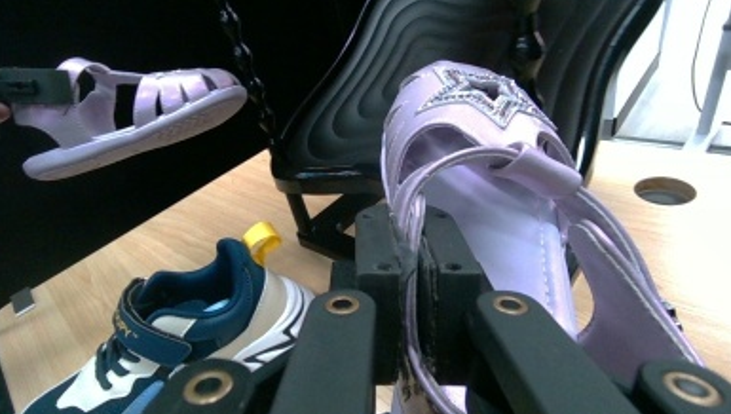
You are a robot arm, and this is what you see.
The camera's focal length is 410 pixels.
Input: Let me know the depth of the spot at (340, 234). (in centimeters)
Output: approximately 43.4 cm
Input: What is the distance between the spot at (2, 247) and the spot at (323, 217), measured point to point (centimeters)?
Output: approximately 89.7 cm
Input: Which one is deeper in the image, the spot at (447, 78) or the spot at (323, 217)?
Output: the spot at (323, 217)
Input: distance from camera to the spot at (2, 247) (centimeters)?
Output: approximately 91.8 cm
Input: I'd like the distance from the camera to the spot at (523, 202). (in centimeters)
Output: approximately 13.1 cm
